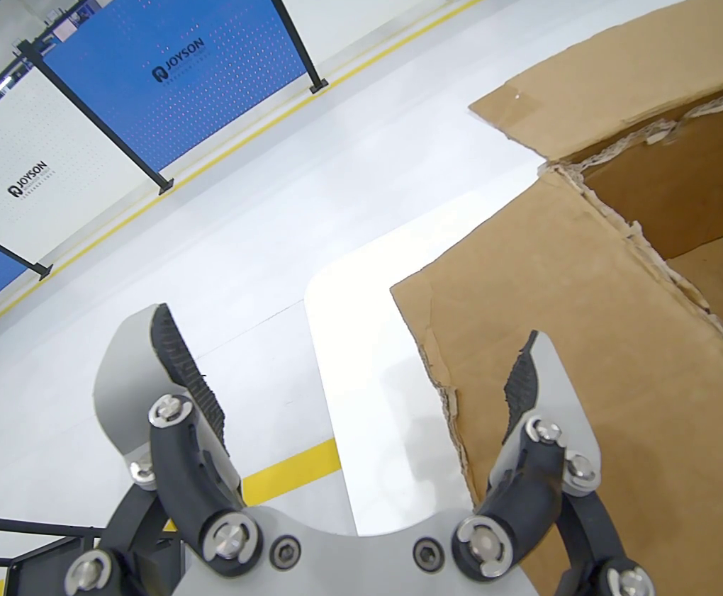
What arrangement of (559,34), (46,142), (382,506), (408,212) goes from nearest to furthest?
(382,506)
(408,212)
(559,34)
(46,142)

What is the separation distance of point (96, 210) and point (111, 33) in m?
1.276

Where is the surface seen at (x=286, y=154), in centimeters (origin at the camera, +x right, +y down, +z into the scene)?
(-46.4, -88.1, 211.6)

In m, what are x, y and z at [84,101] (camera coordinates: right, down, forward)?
(-1.820, -1.299, 2.138)

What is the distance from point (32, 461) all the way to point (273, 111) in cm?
260.9

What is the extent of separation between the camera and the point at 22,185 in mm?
2328

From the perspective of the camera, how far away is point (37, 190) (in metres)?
2.389

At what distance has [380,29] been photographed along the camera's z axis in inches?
98.28

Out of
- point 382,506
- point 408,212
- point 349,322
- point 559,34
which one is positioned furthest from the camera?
point 559,34

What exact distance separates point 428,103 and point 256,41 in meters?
1.289

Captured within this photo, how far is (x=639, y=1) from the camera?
5.554 ft

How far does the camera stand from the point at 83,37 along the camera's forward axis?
1.924 meters

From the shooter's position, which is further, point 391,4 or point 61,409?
point 391,4

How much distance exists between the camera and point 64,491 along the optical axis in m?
1.251

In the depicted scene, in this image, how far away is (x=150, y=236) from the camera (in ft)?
7.330

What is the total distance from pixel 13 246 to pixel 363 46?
320.4 centimetres

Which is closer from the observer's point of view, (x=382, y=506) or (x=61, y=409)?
(x=382, y=506)

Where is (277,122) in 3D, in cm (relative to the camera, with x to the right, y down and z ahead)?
(-59.9, -125.4, 244.9)

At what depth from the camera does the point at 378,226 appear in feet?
4.710

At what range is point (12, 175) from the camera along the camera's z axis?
2.267 meters

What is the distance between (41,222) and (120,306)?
147.9cm

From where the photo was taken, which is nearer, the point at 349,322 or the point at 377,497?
the point at 377,497

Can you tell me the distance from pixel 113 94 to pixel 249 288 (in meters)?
1.834
